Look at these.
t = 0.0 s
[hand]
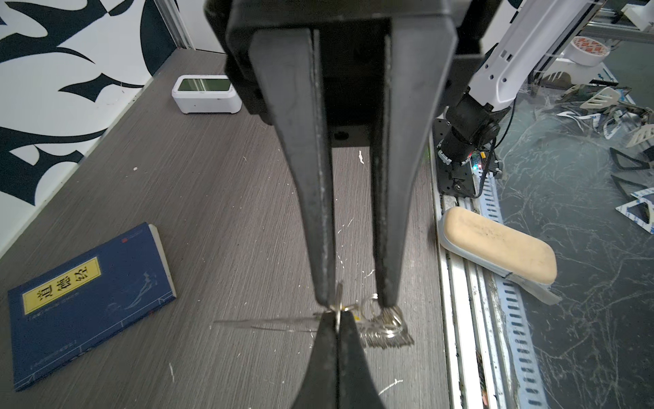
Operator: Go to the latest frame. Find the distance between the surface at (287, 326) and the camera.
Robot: The image puts the surface at (287, 326) at a depth of 0.337 m.
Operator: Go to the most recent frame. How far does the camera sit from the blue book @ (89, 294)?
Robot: The image puts the blue book @ (89, 294) at a depth of 0.331 m.
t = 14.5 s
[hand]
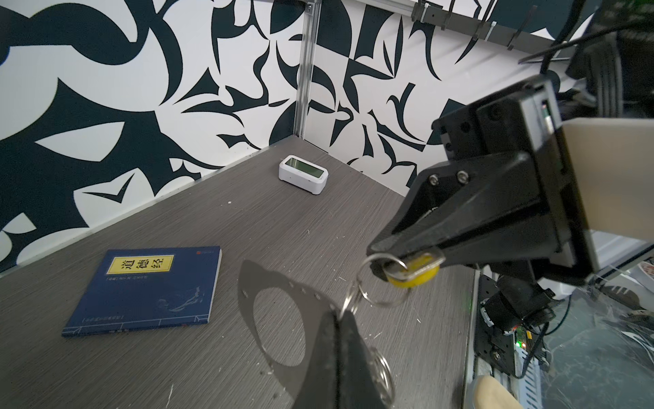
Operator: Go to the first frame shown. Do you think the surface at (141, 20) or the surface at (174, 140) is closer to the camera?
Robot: Between the surface at (141, 20) and the surface at (174, 140), the lens is nearest to the surface at (174, 140).
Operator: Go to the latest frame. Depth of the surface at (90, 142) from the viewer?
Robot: The camera sees the surface at (90, 142) at a depth of 0.414 m.
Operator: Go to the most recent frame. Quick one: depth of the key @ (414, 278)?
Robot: The key @ (414, 278) sits 0.089 m from the camera.
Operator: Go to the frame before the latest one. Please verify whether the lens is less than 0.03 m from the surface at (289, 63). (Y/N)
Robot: N
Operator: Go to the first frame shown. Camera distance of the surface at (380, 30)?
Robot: Measured from the camera, the surface at (380, 30) is 0.075 m away.
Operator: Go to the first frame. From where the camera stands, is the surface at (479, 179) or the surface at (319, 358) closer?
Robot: In the depth comparison of the surface at (479, 179) and the surface at (319, 358), the closer one is the surface at (319, 358).
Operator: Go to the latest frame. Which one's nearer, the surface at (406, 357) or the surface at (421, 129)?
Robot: Between the surface at (406, 357) and the surface at (421, 129), the one that comes first in depth is the surface at (406, 357).
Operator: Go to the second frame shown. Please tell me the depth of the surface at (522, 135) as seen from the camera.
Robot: Relative to the camera, the surface at (522, 135) sits at a depth of 0.105 m.
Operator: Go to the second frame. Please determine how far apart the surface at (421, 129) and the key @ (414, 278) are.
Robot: Between the surface at (421, 129) and the key @ (414, 278), the distance is 0.700 m.
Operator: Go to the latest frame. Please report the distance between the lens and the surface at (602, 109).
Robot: Seen from the camera, the surface at (602, 109) lies at a depth of 0.131 m.
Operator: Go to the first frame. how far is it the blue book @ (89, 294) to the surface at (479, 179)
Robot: The blue book @ (89, 294) and the surface at (479, 179) are 0.690 m apart.
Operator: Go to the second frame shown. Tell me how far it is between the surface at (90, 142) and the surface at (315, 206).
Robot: The 3D distance between the surface at (90, 142) and the surface at (315, 206) comes to 0.463 m.
